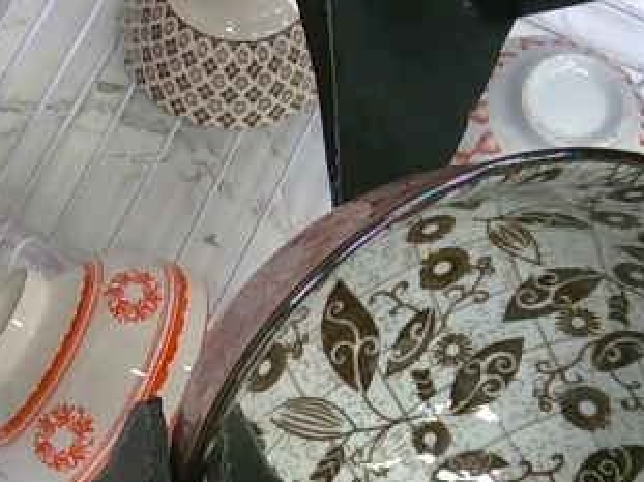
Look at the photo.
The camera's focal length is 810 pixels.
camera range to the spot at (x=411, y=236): 15.8 centimeters.
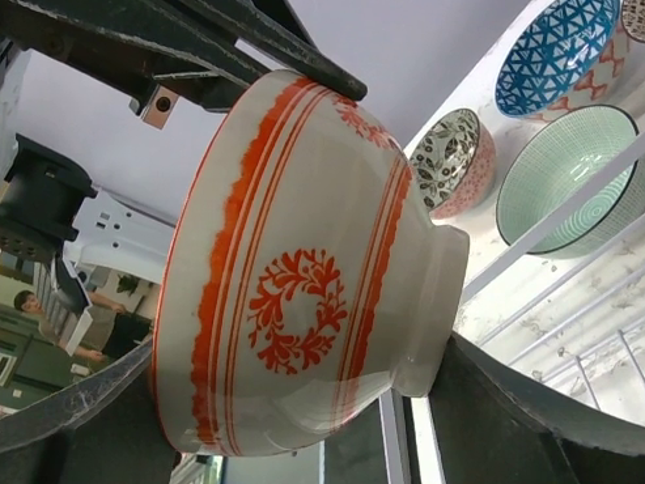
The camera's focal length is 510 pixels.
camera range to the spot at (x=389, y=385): 13.4 centimeters.
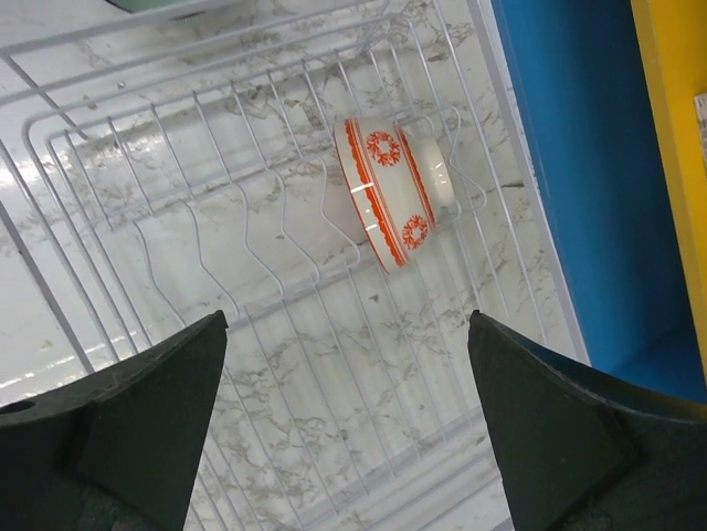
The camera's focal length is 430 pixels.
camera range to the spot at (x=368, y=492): 40.5 centimeters.
